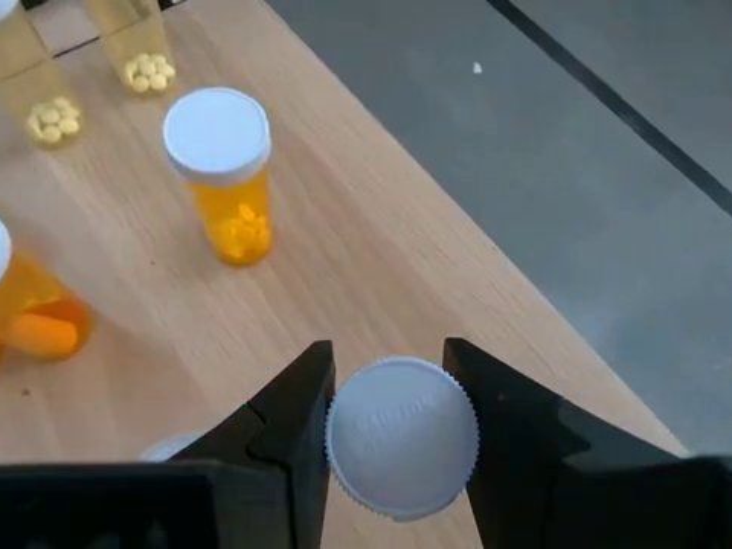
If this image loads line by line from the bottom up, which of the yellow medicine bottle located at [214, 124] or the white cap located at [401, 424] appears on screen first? the white cap
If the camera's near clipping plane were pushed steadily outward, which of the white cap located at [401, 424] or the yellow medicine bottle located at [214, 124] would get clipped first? the white cap
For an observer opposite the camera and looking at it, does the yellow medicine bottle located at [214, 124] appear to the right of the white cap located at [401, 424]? yes
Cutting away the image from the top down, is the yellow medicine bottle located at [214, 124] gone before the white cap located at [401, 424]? yes
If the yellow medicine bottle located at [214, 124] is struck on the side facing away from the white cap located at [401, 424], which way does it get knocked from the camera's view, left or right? right
